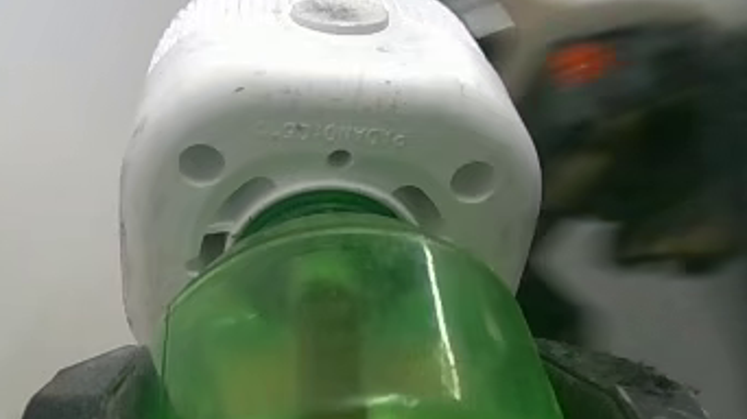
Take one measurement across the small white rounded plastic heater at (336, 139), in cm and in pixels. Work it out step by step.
Real size ≈ 4.7 cm
Opposite edges: (120, 178), (514, 108)
Size in the image = √((514 - 120)² + (178 - 108)²) = 400 px
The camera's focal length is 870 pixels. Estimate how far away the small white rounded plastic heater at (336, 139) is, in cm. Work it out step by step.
Distance from the camera = focal length × real size / size in the image = 870 × 4.7 / 400 = 10.2 cm
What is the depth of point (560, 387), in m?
0.084
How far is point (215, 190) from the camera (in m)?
0.100
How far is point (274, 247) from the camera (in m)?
0.085
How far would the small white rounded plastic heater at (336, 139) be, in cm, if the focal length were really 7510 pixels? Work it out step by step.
Distance from the camera = focal length × real size / size in the image = 7510 × 4.7 / 400 = 88.2 cm
